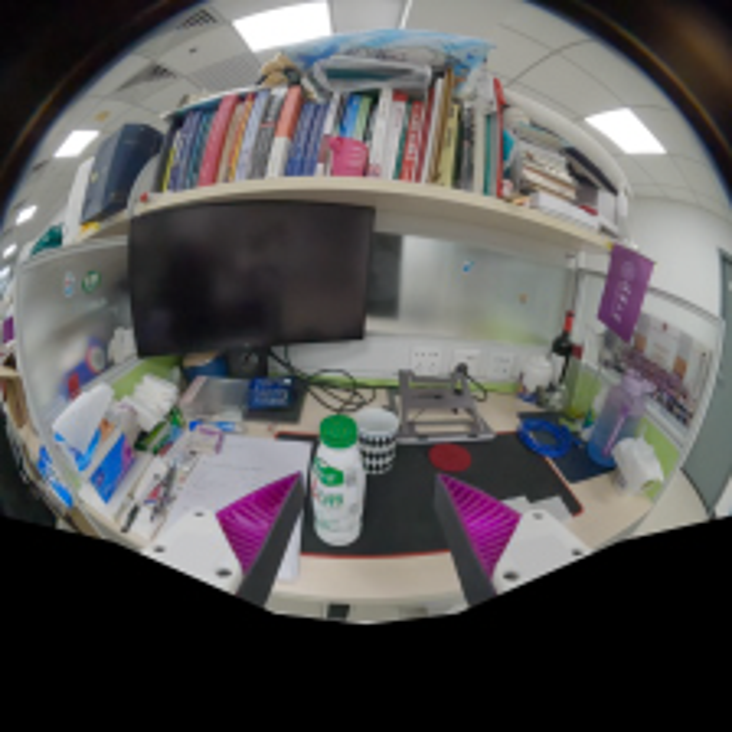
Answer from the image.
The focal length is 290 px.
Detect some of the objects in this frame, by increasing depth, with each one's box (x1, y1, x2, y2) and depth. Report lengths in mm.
- black desk mat: [301, 435, 582, 556], 420 mm
- book: [435, 101, 461, 186], 422 mm
- book: [301, 105, 330, 176], 445 mm
- white paper sheet: [167, 435, 310, 582], 466 mm
- black desk mat: [520, 412, 614, 484], 472 mm
- black monitor: [131, 199, 376, 356], 509 mm
- black and white cup: [356, 408, 399, 474], 527 mm
- red round coaster: [428, 444, 471, 474], 531 mm
- blue cable coil: [520, 418, 575, 458], 628 mm
- dark wine bottle: [549, 310, 575, 386], 709 mm

